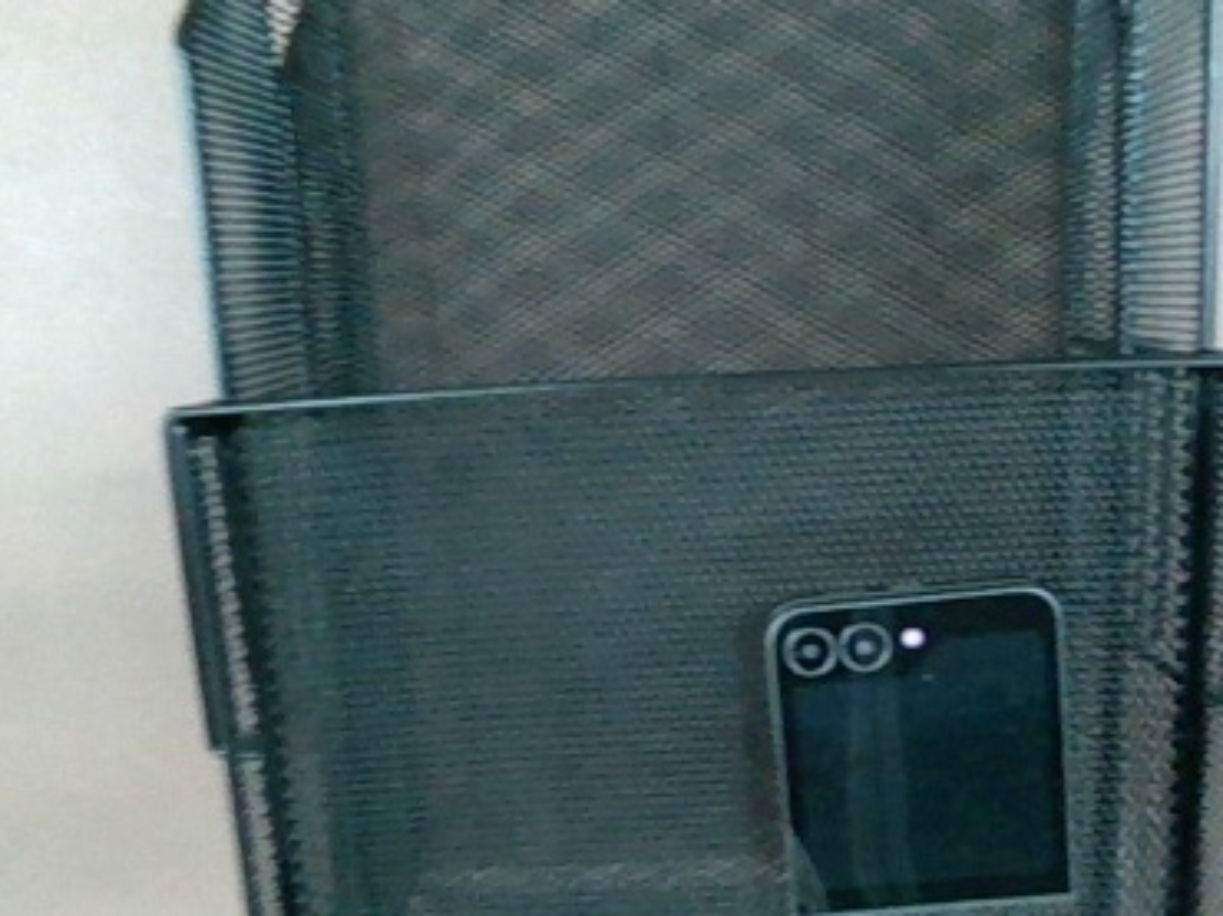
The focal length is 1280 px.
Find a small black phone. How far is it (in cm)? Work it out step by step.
Location: (917, 702)
Edge pixels: (910, 597), (932, 903)
Apparent span = sqrt((932 - 910)^2 + (903 - 597)^2) = 307 px
Physical span: about 8.0 cm
Distance from the camera = focal length * physical span / apparent span = 1280 * 8.0 / 307 = 33.4 cm
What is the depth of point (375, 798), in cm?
42.8
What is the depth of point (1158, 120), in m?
0.339
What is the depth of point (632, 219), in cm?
42.3
